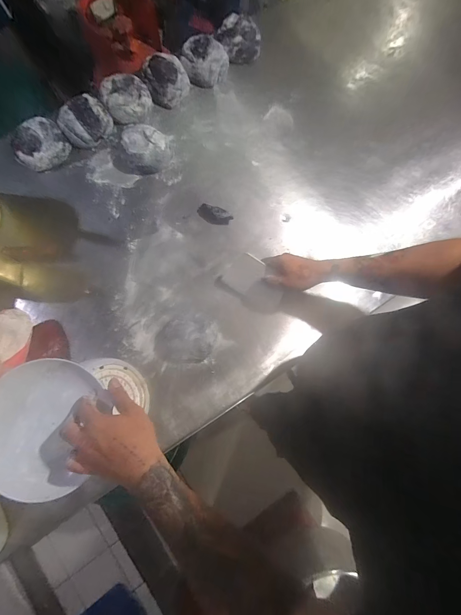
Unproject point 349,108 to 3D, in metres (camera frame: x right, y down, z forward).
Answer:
(0.326, -0.547, 0.770)

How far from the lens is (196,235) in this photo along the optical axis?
66.1 cm

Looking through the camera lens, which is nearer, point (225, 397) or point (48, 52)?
point (225, 397)

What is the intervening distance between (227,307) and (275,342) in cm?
13.1

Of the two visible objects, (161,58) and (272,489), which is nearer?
(161,58)

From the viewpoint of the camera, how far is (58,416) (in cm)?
43.7

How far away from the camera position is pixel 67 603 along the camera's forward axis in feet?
3.745

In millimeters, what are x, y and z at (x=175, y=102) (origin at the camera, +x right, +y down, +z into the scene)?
(-143, -526, 722)

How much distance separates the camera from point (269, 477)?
1.361m

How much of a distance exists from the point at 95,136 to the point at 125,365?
22.45 inches

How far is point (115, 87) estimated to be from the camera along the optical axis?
684mm

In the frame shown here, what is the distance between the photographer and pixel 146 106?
0.708 metres

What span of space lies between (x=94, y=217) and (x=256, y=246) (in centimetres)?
39.3

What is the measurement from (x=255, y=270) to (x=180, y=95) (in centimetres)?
52.3

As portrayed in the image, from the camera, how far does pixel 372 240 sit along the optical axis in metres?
0.667

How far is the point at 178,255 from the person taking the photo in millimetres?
651

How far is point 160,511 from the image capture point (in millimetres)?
318

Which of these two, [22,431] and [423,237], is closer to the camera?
[22,431]

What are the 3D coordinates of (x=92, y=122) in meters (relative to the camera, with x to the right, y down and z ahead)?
(-0.339, -0.453, 0.689)

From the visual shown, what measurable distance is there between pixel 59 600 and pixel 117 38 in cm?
207.9

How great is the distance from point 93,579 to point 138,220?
4.919 feet

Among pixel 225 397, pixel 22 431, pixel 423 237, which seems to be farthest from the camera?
pixel 423 237

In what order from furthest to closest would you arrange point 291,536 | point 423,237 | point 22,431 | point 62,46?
point 62,46
point 291,536
point 423,237
point 22,431
